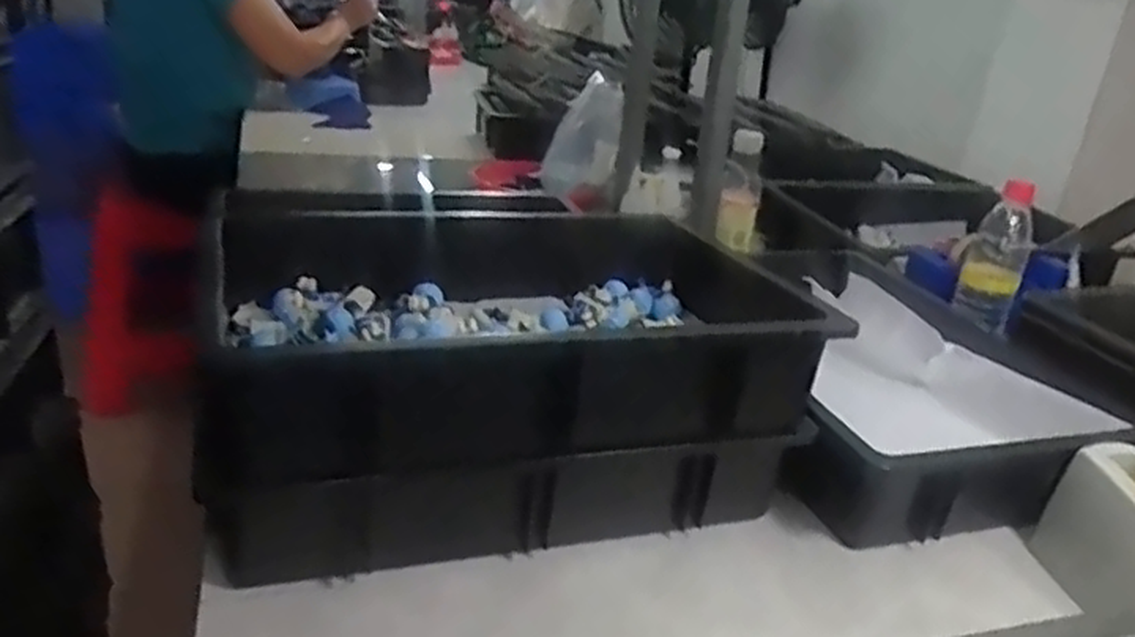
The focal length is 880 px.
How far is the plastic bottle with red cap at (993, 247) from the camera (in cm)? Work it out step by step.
Endpoints: (1025, 180), (974, 323)
Actual size ≈ 17.9 cm
Size in pixels = √((1025 - 974)² + (323 - 180)²) = 152 px
Distance from the camera = focal length · actual size / size in pixels = 880 · 17.9 / 152 = 103.6 cm
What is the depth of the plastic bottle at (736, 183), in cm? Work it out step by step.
Endpoints: (750, 129), (733, 250)
Actual size ≈ 18.0 cm
Size in pixels = √((750 - 733)² + (250 - 129)²) = 122 px
Distance from the camera = focal length · actual size / size in pixels = 880 · 18.0 / 122 = 129.8 cm
